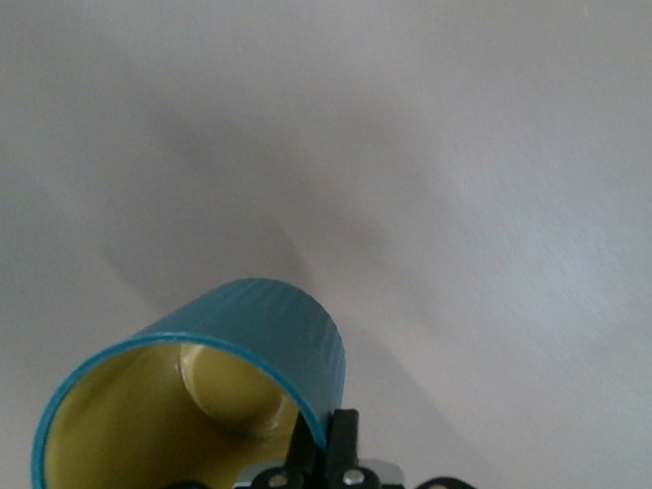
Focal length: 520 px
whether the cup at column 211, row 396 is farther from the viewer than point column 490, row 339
no

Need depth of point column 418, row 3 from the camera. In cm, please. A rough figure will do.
25 centimeters

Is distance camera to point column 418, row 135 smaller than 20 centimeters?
no

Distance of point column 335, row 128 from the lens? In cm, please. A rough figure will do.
27 centimeters

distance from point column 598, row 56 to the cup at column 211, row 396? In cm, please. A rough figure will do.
24 centimeters

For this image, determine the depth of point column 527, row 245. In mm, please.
261 millimeters

